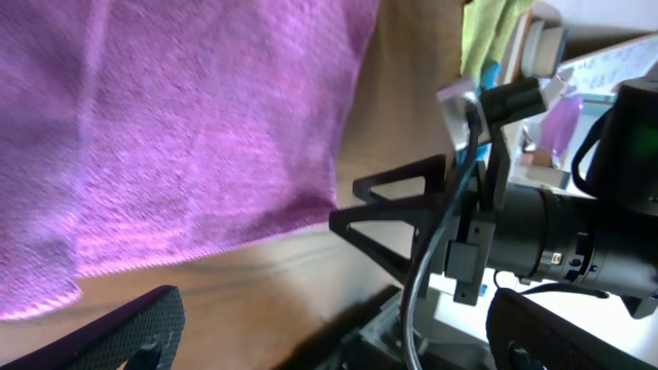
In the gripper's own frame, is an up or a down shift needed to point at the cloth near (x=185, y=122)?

Shift up.

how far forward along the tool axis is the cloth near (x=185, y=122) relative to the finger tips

Approx. 0.109m.

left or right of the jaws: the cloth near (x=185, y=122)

From what I can see, left.

